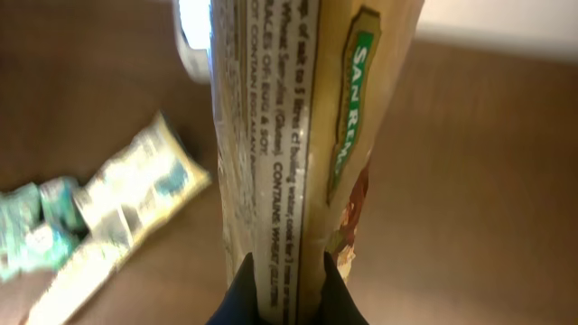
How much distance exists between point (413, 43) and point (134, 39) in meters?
0.493

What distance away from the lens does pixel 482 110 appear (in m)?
0.473

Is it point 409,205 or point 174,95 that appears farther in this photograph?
point 174,95

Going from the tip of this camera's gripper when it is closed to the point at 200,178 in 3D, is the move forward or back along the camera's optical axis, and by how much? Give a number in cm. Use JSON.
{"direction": "forward", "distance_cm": 31.4}

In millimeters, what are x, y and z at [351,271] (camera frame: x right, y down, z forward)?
(98, 165, 439)

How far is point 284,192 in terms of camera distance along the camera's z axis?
6.0cm

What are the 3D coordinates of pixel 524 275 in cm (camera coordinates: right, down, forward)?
(35.0, 16.8, 42.6)

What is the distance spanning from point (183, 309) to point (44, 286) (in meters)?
0.224

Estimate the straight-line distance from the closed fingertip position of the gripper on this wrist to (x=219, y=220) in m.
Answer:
0.385

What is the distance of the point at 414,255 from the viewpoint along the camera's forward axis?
438 mm

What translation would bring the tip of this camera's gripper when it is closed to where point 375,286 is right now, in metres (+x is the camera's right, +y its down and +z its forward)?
(0.132, 0.151, 0.337)

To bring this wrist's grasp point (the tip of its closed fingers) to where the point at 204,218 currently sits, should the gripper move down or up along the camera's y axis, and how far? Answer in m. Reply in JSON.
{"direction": "down", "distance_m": 0.055}

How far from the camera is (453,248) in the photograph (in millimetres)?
437

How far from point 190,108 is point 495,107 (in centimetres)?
50.4

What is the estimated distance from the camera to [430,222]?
0.446 meters

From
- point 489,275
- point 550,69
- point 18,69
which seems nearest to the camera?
point 489,275

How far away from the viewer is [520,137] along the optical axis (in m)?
0.463

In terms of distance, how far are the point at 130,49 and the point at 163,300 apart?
43.0 cm

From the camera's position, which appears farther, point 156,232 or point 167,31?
point 167,31

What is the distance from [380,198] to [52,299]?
1.621 feet

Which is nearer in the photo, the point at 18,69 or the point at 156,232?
the point at 156,232

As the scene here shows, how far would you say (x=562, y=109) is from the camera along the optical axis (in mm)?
468

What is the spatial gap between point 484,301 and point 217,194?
42.9cm

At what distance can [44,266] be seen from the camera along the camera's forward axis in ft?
1.489

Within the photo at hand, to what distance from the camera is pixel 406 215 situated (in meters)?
0.449

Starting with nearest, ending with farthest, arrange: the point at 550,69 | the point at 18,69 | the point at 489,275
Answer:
the point at 489,275 → the point at 550,69 → the point at 18,69

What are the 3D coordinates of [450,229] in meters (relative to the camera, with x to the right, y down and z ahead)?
(0.249, 0.104, 0.443)
